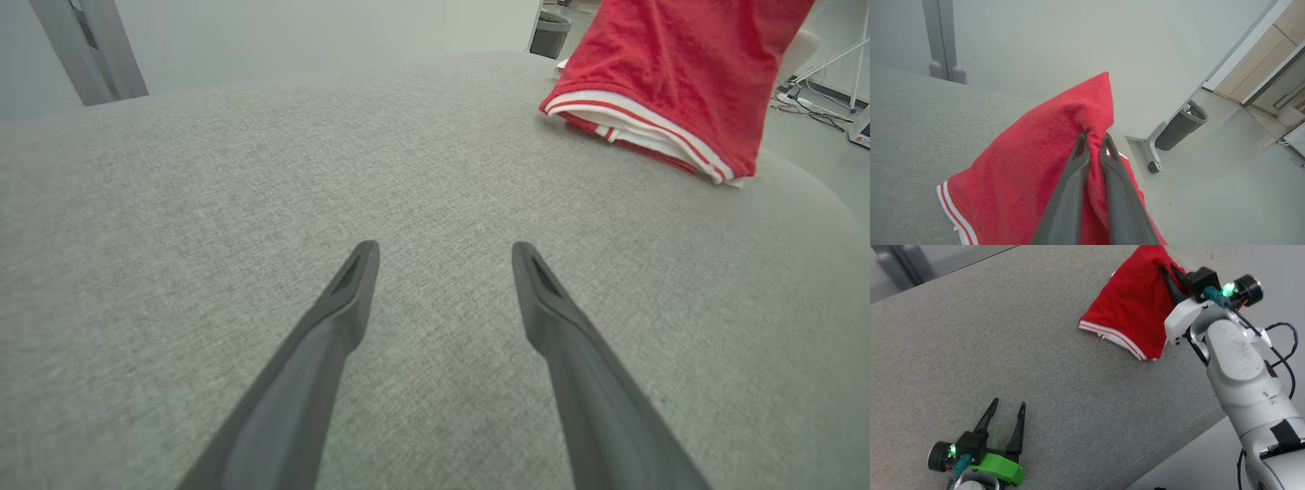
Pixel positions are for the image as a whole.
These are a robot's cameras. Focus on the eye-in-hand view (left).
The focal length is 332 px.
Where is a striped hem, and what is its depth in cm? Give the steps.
Pixel: (639, 123)
Endpoints: (561, 94), (729, 166)
Size in pixels = sqrt((729 - 561)^2 + (166 - 94)^2) = 183 px
True size ≈ 14.0 cm
Depth = focal length * true size / size in pixels = 332 * 14.0 / 183 = 25.4 cm
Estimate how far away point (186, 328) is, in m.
0.10
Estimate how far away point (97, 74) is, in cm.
40.4
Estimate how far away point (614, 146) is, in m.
0.26
